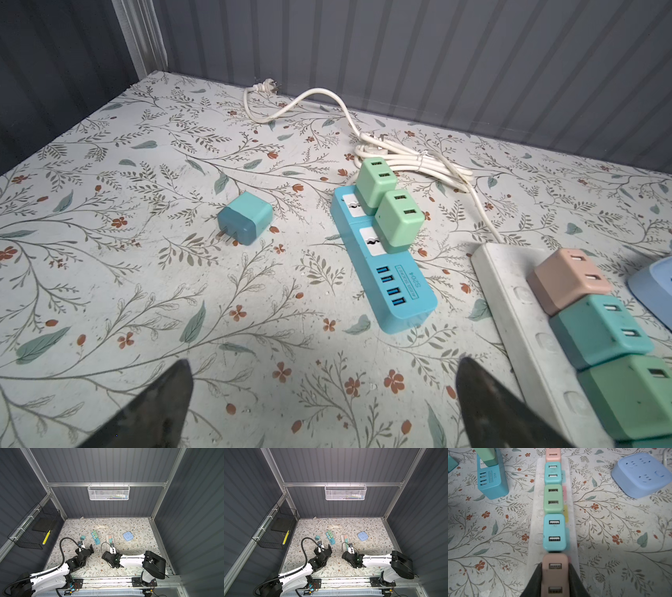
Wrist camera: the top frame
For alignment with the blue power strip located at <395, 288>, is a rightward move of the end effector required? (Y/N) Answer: Y
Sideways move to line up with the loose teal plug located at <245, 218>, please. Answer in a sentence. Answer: Measured sideways from the fingers, the position of the loose teal plug located at <245, 218> is 0.078 m to the left.
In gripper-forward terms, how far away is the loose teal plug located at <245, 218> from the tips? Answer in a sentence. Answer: Projected onto the approach axis, the distance from the fingertips to the loose teal plug located at <245, 218> comes to 0.187 m.
